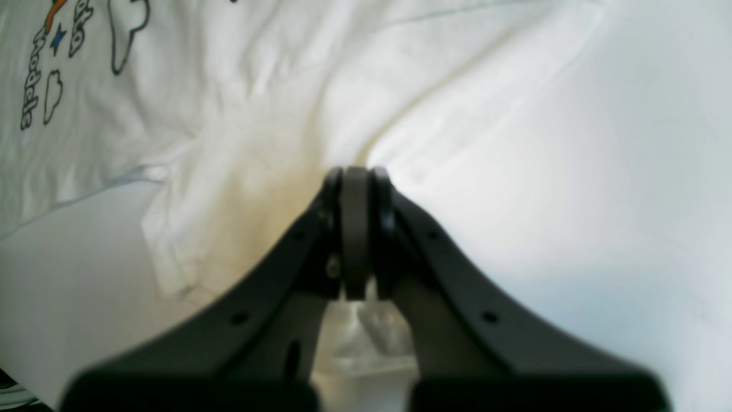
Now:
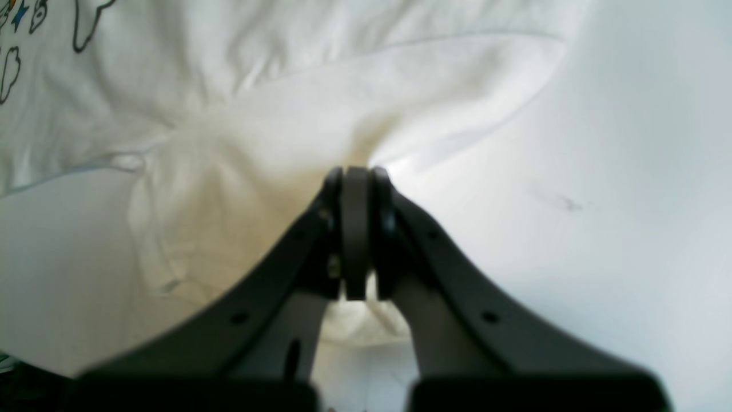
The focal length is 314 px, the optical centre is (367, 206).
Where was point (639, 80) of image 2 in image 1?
out of view
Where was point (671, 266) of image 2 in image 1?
out of view
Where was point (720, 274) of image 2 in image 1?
out of view
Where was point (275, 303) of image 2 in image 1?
on the gripper
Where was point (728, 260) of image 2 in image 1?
out of view
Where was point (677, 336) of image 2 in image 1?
out of view
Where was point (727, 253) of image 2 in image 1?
out of view
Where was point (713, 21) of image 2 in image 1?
out of view
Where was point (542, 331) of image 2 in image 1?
on the gripper
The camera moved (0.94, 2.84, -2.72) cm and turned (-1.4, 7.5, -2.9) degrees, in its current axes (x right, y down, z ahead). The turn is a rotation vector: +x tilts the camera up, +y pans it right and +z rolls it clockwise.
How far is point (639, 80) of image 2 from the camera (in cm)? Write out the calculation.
Match in image 1: out of view, so can't triangulate
Depth by eye ≈ 10.4 cm
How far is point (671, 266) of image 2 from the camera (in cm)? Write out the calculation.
Match in image 1: out of view, so can't triangulate
Depth by eye ≈ 9.9 cm
